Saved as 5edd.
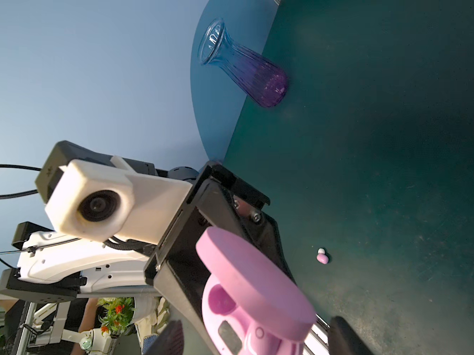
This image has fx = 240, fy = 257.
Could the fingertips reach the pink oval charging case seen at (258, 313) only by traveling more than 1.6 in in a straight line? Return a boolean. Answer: false
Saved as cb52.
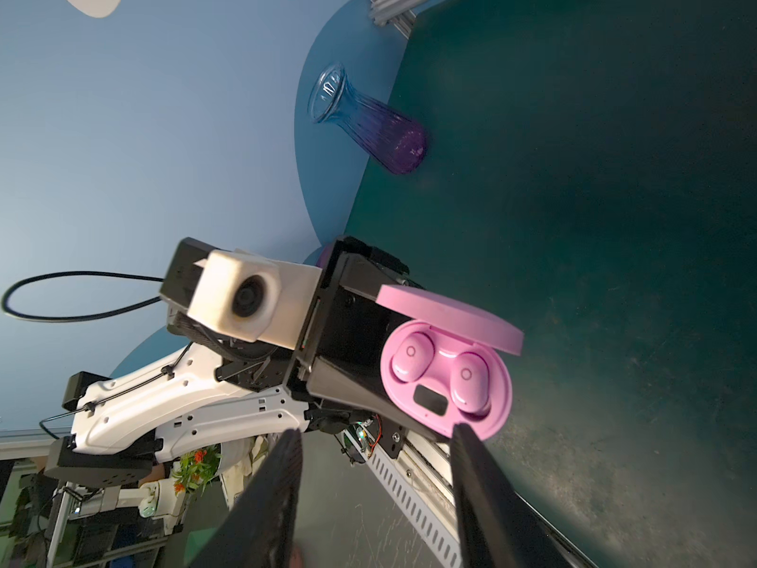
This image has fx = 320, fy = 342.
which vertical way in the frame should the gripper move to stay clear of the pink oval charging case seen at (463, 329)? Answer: down
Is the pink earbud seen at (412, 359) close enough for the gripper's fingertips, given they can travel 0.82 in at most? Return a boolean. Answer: false
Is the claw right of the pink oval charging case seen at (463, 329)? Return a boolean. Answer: false
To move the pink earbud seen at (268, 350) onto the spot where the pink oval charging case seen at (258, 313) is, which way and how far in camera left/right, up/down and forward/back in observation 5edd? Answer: left by 0.2 in; up by 0.8 in; back by 0.6 in
